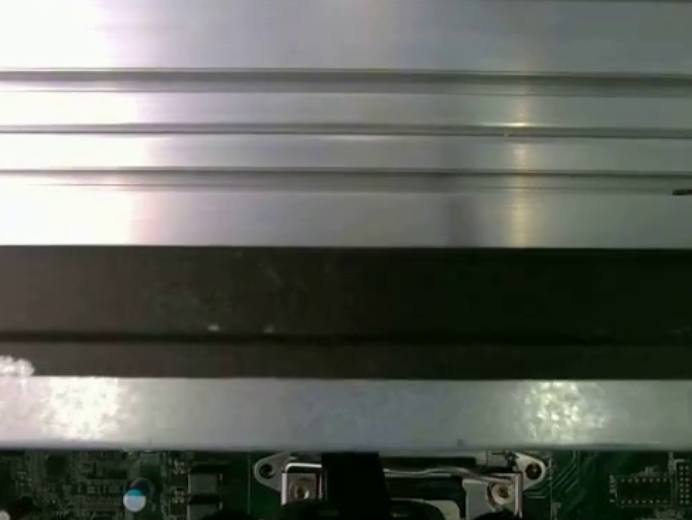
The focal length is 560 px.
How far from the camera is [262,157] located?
226mm

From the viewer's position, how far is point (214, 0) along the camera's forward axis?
0.221 metres

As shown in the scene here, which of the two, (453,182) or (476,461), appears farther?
(453,182)

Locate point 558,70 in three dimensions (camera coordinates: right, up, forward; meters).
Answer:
(0.086, 0.077, 0.230)

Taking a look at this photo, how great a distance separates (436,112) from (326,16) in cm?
5.9

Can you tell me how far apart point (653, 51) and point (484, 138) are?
7.7 cm

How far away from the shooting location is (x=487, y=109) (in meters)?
0.230

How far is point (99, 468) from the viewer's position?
194 millimetres

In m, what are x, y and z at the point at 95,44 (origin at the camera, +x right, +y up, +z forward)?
(-0.101, 0.086, 0.218)

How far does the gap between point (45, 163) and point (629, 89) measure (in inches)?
9.42

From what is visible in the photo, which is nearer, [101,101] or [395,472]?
[395,472]

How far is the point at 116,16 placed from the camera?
219 mm

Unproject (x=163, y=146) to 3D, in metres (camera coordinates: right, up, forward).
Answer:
(-0.074, 0.046, 0.223)

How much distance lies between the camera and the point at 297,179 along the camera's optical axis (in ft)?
0.750

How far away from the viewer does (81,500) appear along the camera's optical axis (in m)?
0.194

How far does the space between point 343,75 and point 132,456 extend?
0.539ft

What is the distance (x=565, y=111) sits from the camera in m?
0.232

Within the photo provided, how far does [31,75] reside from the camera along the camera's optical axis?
0.217 m

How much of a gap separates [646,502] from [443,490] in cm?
7.4

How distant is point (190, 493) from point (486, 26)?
0.210 meters
